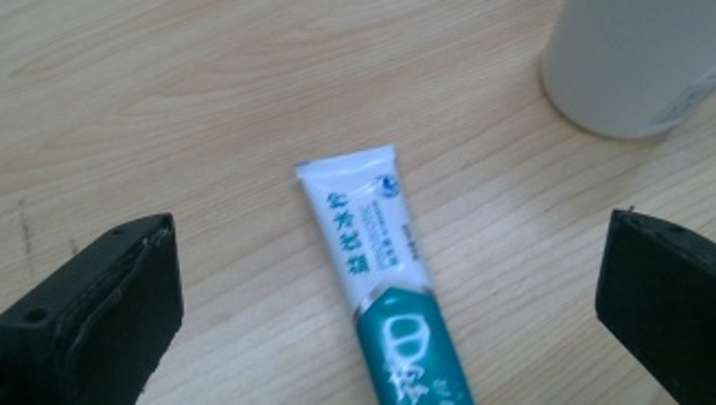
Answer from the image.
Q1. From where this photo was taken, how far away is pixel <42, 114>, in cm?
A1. 24.5 cm

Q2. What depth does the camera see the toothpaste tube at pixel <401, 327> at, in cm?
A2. 17.6 cm

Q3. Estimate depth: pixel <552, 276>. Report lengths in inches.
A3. 7.9 in

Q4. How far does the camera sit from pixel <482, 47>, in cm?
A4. 24.7 cm

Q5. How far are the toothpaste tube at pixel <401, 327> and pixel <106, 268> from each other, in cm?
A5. 12.5 cm

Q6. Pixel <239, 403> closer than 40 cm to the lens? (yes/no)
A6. yes

